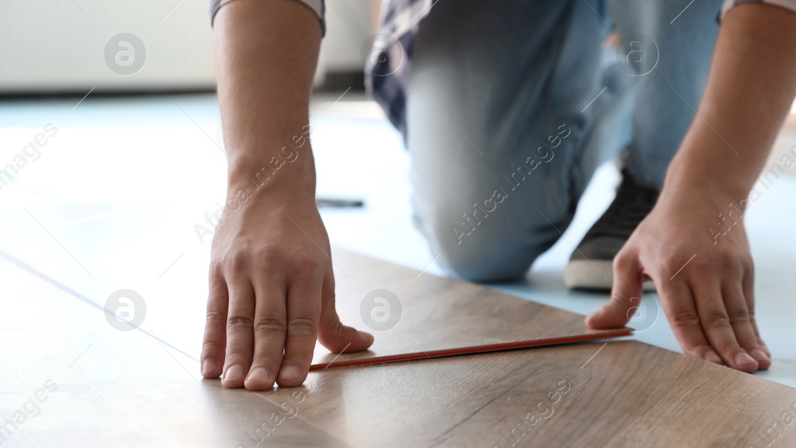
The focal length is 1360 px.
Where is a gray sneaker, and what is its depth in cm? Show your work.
Pixel: (609, 237)
Edges: (576, 288), (642, 185)
Span in the image = sqrt((642 - 576)^2 + (288 - 185)^2) = 122 px
Real span ≈ 11.0 cm
Depth = focal length * real span / span in the image = 1360 * 11.0 / 122 = 122.6 cm
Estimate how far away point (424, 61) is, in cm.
132.5
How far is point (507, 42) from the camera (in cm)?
128.7
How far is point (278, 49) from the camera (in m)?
0.930
